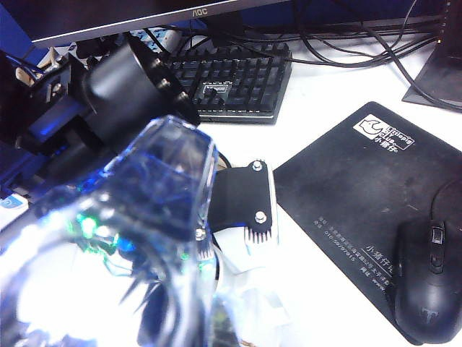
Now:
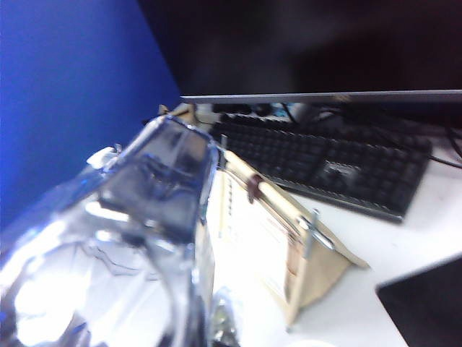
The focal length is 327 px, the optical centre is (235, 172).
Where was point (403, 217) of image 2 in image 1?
[273, 117]
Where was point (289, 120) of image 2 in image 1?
[160, 51]
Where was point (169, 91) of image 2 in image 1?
[23, 45]
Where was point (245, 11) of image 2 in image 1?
out of view
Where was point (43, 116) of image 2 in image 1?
out of view
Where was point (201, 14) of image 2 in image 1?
out of view
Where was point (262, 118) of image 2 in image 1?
hidden
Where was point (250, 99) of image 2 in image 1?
[110, 30]
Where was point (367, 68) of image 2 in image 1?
out of view
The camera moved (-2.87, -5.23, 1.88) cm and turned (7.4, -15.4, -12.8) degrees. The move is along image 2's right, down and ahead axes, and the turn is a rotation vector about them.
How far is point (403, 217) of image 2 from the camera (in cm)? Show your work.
In image 1: (273, 117)
Lens distortion: small
Corrected for the turn = (273, 117) rotated by (-7.4, 15.4, 12.8) degrees = (373, 178)
Disparity in y = 178 − 217 = -39 px
Pixels from centre = 178 − 172 = 6 px
Depth = (focal length × move down − pixels from centre × move ahead) ÷ disparity = (327 × (-5.23) − 6 × 1.88) ÷ (-39) = (-1710.21 − 11.28) ÷ (-39) = -1721.49 ÷ (-39) = 44.1 cm
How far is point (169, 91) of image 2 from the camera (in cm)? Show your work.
In image 1: (23, 45)
Lens distortion: small
Corrected for the turn = (23, 45) rotated by (-7.4, 15.4, 12.8) degrees = (160, 74)
Disparity in y = 74 − 91 = -17 px
Pixels from centre = 74 − 172 = -98 px
Depth = (focal length × move down − pixels from centre × move ahead) ÷ disparity = (327 × (-5.23) − (-98) × 1.88) ÷ (-17) = (-1710.21 − (-184.24)) ÷ (-17) = -1525.97 ÷ (-17) = 89.8 cm
